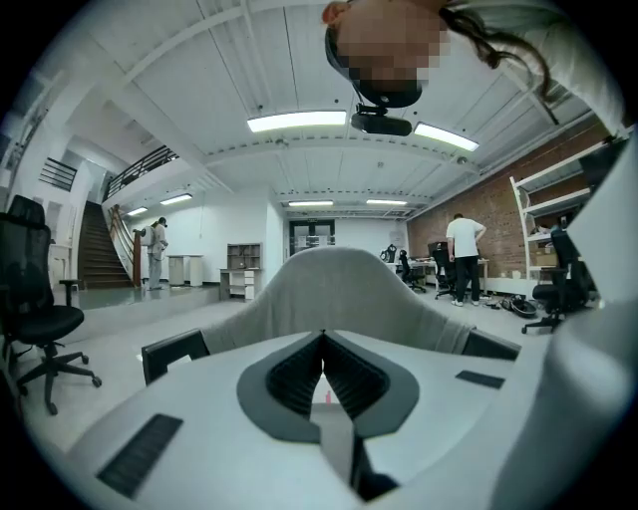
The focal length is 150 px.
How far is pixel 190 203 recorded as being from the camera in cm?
339.7

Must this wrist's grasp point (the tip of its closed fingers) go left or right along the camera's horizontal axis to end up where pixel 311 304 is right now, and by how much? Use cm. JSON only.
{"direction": "left", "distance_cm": 3.0}

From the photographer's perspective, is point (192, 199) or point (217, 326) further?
point (192, 199)

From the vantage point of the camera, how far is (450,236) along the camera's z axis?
2.215 m

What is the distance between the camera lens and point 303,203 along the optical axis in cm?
399.3

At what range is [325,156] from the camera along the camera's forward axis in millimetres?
2665

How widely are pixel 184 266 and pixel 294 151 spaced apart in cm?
380.1

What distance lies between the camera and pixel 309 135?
6.880 ft

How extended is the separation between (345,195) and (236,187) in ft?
9.908

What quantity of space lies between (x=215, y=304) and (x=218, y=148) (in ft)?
9.817

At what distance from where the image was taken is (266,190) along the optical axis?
136.40 inches

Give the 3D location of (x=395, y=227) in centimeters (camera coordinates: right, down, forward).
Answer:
(268.1, -102.9, 500.7)

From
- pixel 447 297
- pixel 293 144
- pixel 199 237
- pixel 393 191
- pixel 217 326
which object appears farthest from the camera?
pixel 393 191

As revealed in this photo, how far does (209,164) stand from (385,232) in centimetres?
524.2

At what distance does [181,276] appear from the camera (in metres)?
2.958

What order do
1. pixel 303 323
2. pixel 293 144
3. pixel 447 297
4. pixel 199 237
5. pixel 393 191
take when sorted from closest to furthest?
pixel 303 323, pixel 293 144, pixel 447 297, pixel 199 237, pixel 393 191

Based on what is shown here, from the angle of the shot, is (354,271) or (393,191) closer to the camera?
(354,271)

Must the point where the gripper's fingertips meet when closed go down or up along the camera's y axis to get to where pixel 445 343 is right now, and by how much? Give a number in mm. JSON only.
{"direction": "down", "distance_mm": 103}

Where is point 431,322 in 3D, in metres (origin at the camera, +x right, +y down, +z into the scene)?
(0.216, 0.129, 0.240)

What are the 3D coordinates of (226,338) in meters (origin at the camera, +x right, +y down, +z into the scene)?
(-0.185, 0.162, 0.248)

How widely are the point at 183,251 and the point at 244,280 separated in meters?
2.157

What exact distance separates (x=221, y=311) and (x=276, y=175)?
10.211 feet

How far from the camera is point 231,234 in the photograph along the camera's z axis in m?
3.353

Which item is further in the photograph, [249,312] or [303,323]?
[303,323]

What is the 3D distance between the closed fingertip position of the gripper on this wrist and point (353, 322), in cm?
27.2

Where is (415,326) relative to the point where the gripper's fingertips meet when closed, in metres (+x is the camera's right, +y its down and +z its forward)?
(0.191, 0.094, 0.158)

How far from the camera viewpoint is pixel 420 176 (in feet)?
10.162
